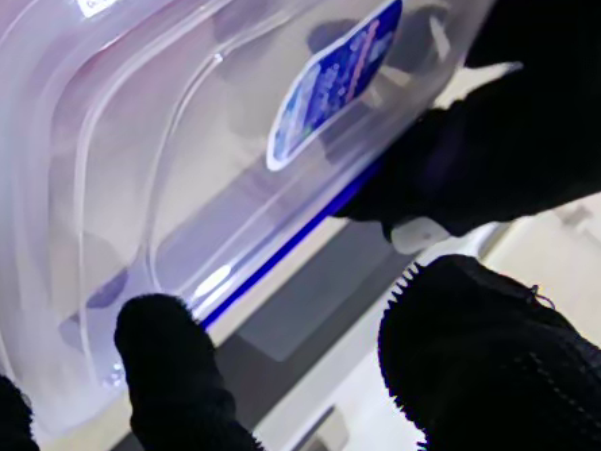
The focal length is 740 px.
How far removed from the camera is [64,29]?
9.1 cm

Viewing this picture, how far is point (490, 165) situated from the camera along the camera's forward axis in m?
0.210

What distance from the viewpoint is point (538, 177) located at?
20.7 cm

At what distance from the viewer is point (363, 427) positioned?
1.850 feet

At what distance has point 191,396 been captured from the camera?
11.7 centimetres

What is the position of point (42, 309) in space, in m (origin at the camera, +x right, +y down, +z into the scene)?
(-0.046, 0.015, 0.127)

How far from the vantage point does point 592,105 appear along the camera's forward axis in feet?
0.663

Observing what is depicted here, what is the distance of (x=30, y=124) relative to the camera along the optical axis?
0.098 meters

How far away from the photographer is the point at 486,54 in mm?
266

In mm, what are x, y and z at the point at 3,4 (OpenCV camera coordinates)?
(-36, -27, 86)

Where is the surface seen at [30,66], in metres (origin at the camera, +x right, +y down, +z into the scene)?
(-0.035, -0.021, 0.091)

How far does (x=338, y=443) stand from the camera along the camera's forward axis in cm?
54.8
